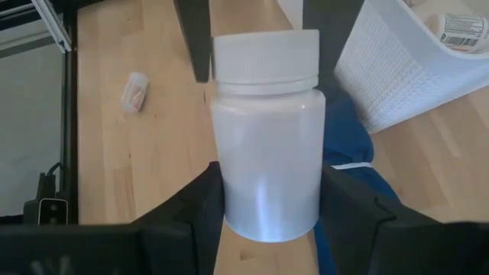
**Question:** If this image loads line by line from the bottom up, which of the white bottle @ (269, 106) or the white cap @ (265, 62) appears on screen first?
1: the white bottle
2: the white cap
**Answer:** 1

**Question:** Which of the white cap @ (265, 62) or the white bottle @ (269, 106) would a compact lightbox less easily hold for photographing?
1: the white cap
2: the white bottle
**Answer:** 2

